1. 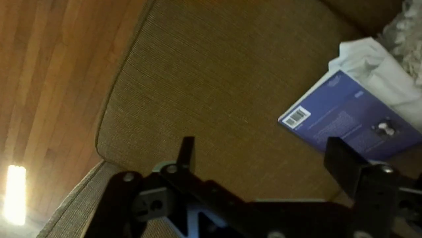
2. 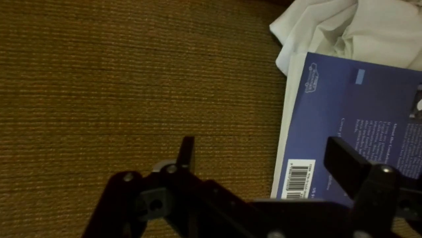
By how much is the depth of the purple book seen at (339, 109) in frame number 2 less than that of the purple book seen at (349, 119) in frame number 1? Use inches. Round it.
9 inches
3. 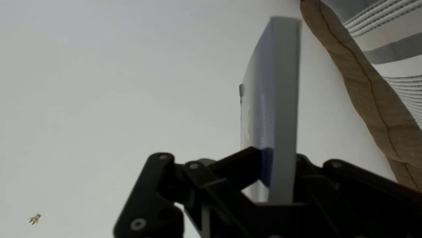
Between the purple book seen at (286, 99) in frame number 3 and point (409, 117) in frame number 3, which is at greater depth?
point (409, 117) in frame number 3
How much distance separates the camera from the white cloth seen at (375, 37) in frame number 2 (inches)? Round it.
9 inches
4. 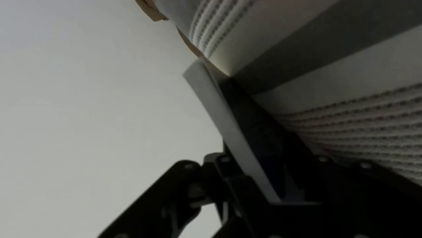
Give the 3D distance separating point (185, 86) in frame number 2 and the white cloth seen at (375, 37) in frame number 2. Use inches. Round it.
8 inches
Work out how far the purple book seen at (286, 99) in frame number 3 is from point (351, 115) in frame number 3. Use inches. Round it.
28 inches
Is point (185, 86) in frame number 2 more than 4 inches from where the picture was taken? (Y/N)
Y
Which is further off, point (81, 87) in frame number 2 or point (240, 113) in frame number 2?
point (240, 113) in frame number 2
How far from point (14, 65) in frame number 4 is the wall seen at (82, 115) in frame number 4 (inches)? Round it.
6 inches
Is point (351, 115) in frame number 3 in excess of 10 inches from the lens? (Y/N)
Y
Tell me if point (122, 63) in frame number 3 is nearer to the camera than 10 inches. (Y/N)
N
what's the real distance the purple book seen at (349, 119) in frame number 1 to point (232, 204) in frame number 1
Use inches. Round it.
18 inches
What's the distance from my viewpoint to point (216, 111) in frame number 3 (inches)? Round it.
28 inches
